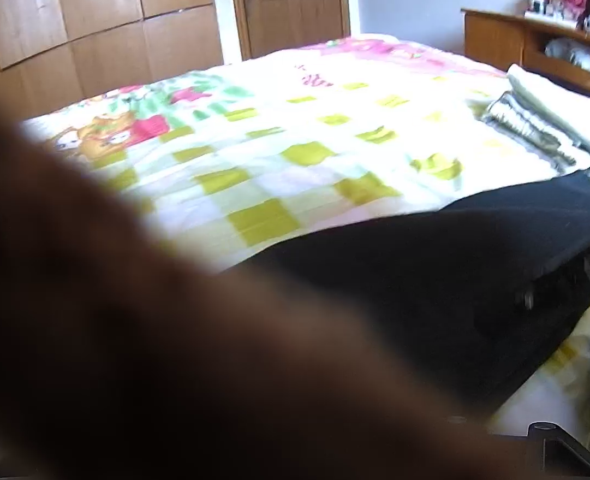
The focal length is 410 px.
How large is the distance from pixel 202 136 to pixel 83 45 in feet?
6.190

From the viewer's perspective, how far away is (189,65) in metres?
2.199

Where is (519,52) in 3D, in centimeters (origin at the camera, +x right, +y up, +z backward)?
(89.9, 79.7, -135.7)

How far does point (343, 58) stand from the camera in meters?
0.987

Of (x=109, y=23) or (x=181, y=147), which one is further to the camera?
(x=109, y=23)

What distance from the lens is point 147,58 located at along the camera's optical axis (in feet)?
6.757

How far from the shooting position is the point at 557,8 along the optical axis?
1339 mm

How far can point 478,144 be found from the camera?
462 millimetres

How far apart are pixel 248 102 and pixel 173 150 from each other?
212 millimetres

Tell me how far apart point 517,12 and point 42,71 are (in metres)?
2.533

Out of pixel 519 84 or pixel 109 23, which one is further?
pixel 109 23

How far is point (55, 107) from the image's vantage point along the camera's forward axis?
6.333 ft

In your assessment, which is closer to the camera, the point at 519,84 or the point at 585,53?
the point at 519,84

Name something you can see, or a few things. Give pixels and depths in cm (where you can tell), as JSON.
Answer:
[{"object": "wooden cabinet", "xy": [563, 50], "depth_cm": 117.5}, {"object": "blurred brown furry band", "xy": [181, 362]}]

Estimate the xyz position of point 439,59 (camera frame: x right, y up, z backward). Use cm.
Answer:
(39.2, 50.7, -99.8)

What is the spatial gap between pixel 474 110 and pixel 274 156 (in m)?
0.336

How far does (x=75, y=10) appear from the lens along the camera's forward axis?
67.70 inches

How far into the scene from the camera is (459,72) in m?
0.860
